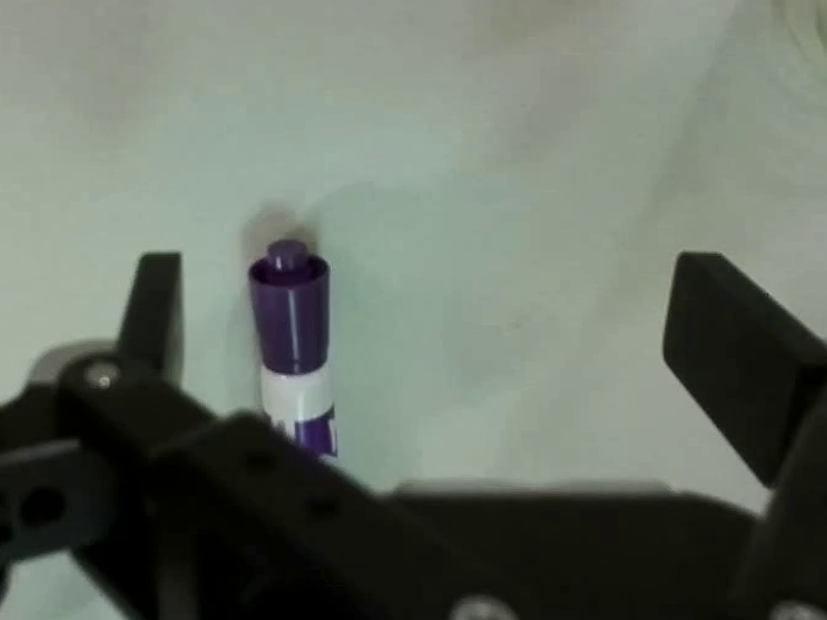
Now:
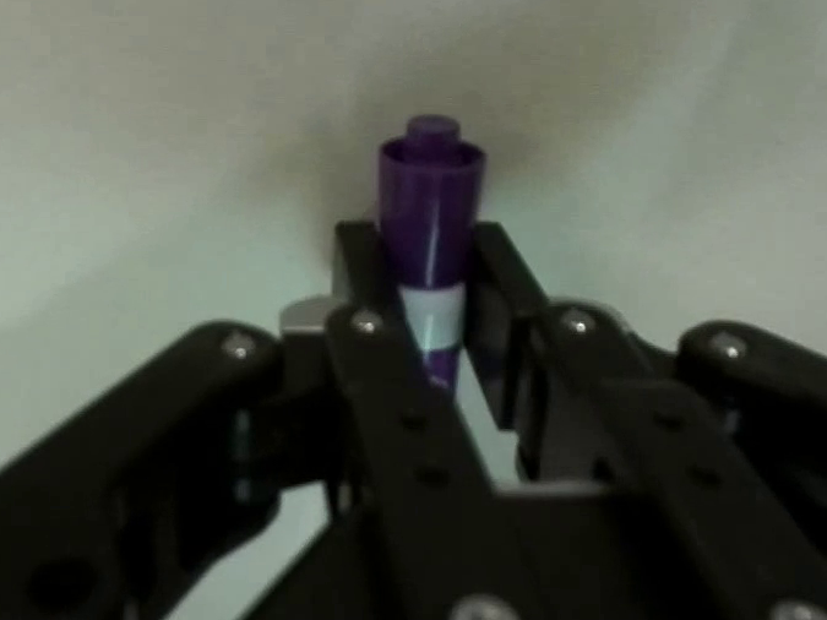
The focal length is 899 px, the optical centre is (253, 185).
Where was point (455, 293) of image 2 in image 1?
moved
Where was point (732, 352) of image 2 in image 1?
on the gripper
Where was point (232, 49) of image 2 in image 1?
[256, 194]
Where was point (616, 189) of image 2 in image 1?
[562, 307]
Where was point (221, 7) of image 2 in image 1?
[248, 162]
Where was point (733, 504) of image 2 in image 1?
on the gripper
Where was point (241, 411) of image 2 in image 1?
on the gripper
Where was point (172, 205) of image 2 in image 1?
[201, 316]
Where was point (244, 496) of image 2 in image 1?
on the gripper
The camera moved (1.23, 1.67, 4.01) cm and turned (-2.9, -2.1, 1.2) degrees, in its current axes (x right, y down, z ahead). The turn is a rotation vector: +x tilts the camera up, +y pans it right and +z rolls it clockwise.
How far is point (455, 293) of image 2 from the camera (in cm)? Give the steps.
Same point in image 1: it moved, so can't triangulate
Estimated depth ≈ 15.9 cm
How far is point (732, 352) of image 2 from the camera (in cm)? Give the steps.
Same point in image 1: it moves with the camera, so can't triangulate
Estimated depth ≈ 11.8 cm
